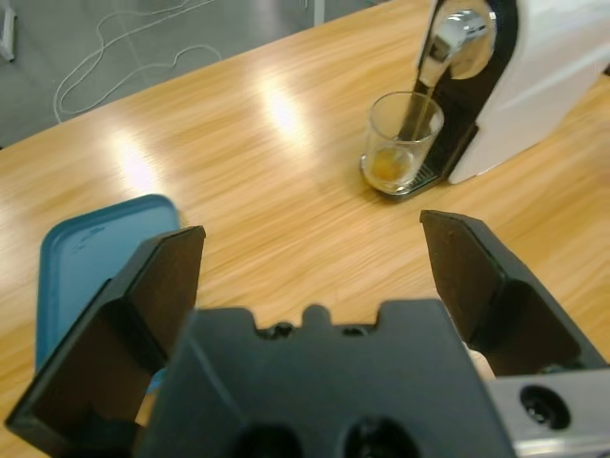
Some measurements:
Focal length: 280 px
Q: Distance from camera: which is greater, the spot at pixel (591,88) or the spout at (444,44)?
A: the spot at pixel (591,88)
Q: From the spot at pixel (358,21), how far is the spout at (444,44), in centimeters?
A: 40.4 cm
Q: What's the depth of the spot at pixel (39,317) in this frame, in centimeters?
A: 30.9 cm
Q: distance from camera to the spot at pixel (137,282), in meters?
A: 0.077 m
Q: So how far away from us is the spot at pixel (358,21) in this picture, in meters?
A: 0.537 m
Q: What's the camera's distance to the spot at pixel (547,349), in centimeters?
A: 6.5 cm
